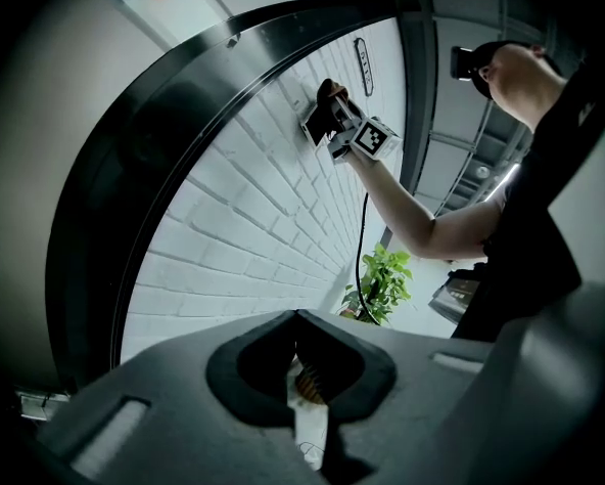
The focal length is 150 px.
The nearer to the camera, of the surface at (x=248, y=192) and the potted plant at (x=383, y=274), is the surface at (x=248, y=192).
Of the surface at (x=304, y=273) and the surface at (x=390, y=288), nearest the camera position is the surface at (x=304, y=273).
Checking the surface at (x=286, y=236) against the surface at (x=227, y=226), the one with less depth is the surface at (x=227, y=226).
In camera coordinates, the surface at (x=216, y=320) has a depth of 342 mm.
